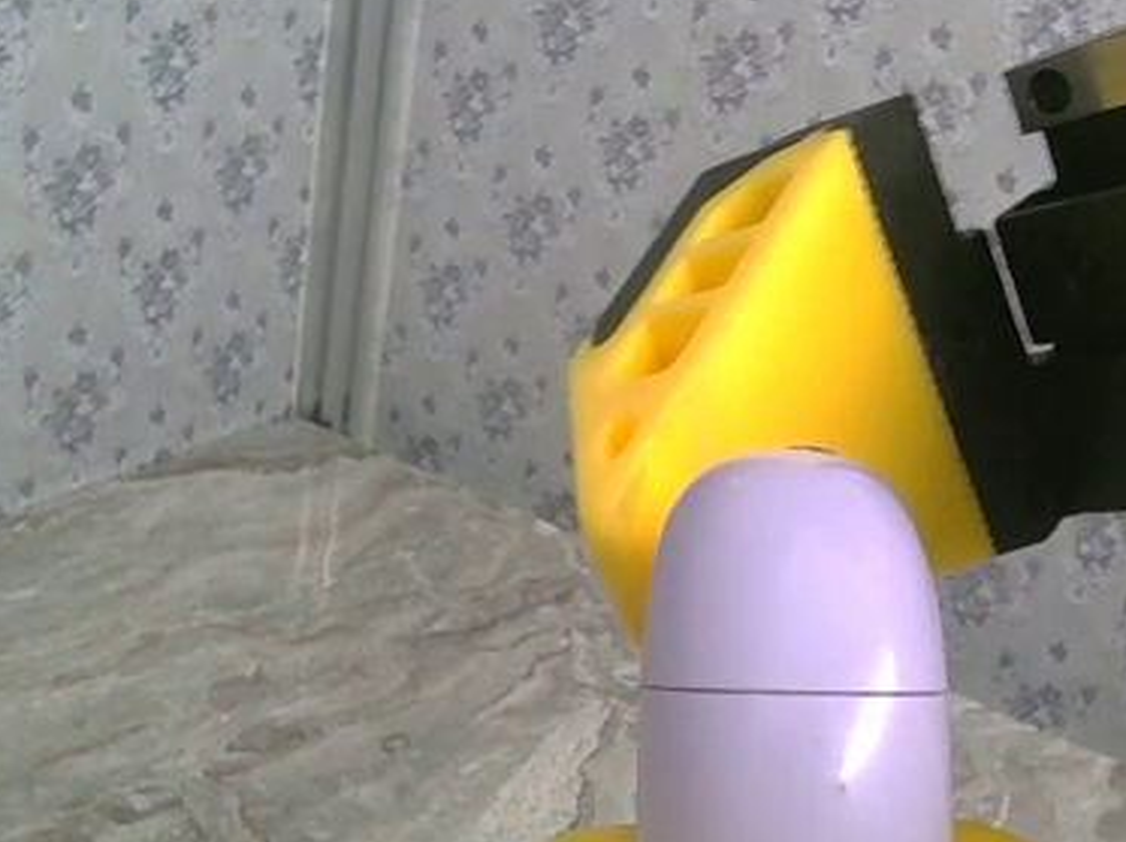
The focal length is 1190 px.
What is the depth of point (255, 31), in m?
0.70
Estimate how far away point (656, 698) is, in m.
0.07
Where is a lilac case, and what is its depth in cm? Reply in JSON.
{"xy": [792, 792], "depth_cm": 6.9}
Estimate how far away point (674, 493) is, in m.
0.13
